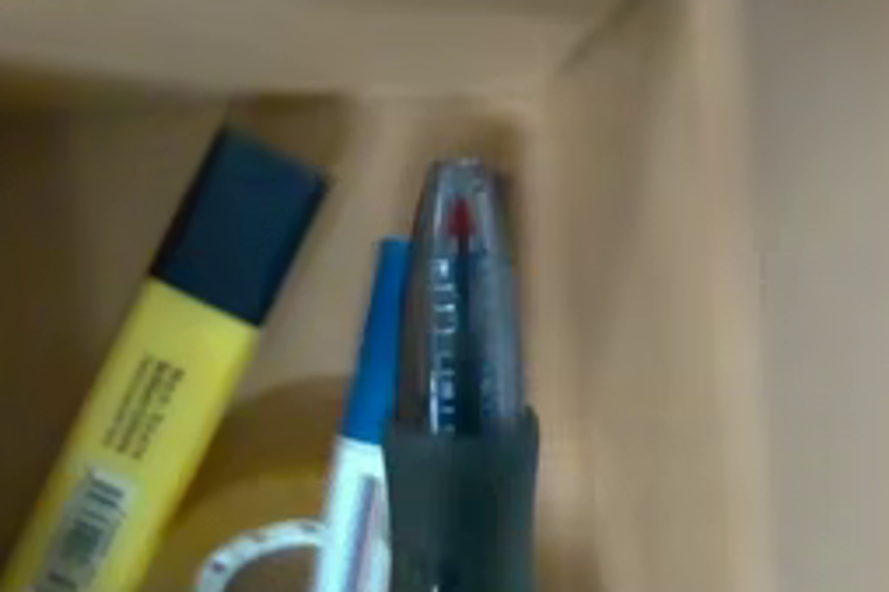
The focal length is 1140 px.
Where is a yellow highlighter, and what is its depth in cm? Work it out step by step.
Pixel: (75, 572)
Opposite edges: (95, 385), (209, 439)
Size in the image = √((209 - 95)² + (439 - 385)²) = 126 px
True size ≈ 2.4 cm
Depth = focal length · true size / size in the image = 1140 · 2.4 / 126 = 21.7 cm
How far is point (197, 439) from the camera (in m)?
0.226
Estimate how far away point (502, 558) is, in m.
0.080
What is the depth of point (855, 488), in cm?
17.2
